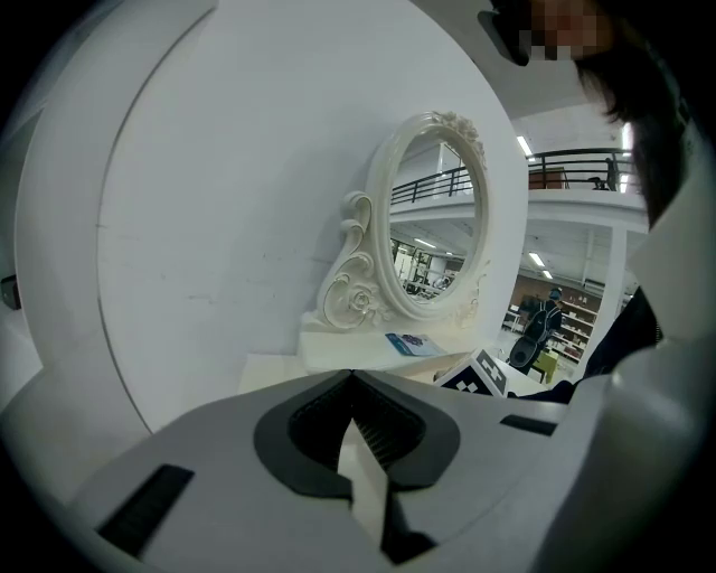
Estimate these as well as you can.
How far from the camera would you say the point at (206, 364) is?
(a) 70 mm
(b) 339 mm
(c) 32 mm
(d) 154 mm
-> (b) 339 mm
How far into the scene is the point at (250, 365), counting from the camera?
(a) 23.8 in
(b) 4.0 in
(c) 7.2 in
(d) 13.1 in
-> (d) 13.1 in
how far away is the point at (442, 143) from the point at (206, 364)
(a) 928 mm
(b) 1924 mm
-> (a) 928 mm
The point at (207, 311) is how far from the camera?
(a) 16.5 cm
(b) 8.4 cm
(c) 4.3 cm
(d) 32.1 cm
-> (d) 32.1 cm
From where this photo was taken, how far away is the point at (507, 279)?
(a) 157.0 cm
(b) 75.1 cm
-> (b) 75.1 cm
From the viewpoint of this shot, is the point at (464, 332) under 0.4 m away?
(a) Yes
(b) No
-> (b) No
